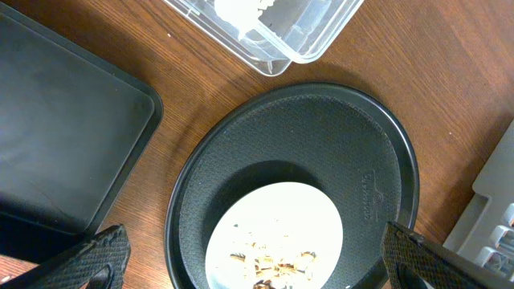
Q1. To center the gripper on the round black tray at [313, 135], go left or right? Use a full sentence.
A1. Aligning the TCP with the round black tray requires a shift to the right.

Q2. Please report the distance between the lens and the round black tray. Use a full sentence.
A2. The camera sees the round black tray at a depth of 33.7 cm.

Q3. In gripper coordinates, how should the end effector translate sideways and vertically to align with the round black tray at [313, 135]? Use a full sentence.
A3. To center the round black tray at [313, 135] on the tool axis, the gripper moves 7.2 cm right and 6.5 cm down.

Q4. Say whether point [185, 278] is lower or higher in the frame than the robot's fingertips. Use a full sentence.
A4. Point [185, 278] is lower in the frame.

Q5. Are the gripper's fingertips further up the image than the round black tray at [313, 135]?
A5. No.

